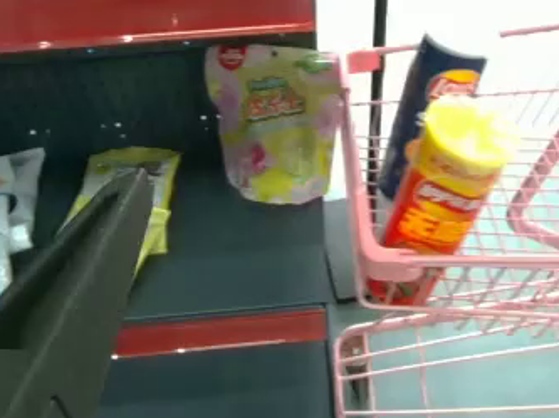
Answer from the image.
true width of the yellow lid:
66 mm
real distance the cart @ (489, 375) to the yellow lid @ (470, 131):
894 mm
